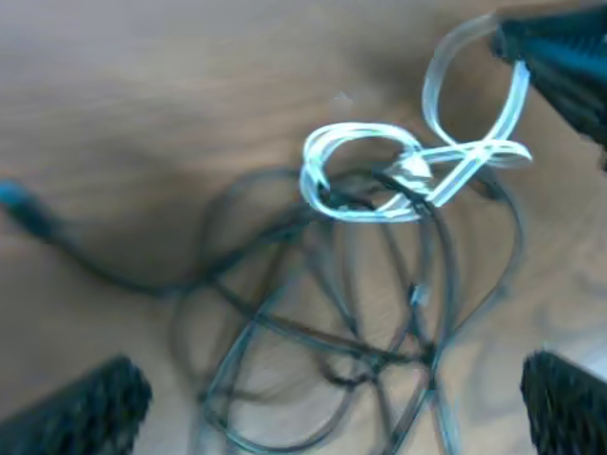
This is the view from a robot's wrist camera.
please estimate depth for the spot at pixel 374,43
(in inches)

15.4 inches.

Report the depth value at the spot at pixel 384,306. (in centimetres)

28.7 centimetres.

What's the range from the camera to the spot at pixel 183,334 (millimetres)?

242 millimetres.

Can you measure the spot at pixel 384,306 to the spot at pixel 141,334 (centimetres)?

15.3 centimetres.

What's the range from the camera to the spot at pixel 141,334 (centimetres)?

23.5 centimetres.

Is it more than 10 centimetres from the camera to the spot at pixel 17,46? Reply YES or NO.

YES.

